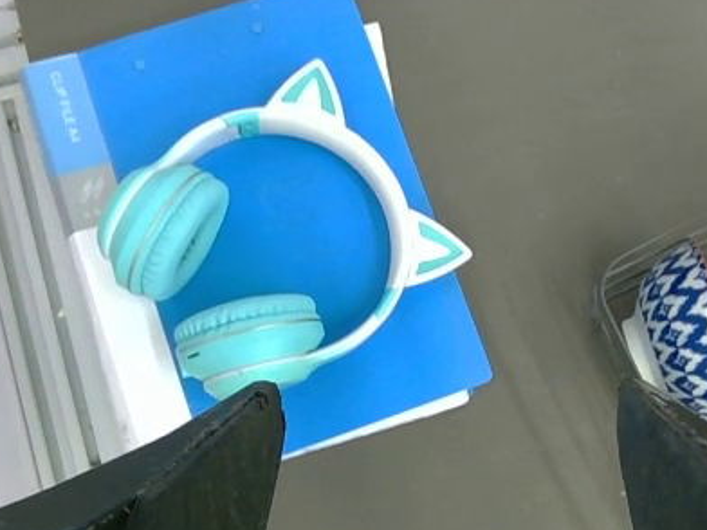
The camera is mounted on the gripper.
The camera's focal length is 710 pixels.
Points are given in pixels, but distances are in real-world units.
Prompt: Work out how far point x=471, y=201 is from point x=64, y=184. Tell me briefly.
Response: roughly 11.1 inches

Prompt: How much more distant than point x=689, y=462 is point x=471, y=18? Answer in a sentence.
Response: I'd say 17.1 inches.

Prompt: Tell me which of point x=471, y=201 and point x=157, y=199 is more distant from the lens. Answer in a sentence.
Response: It would be point x=471, y=201.

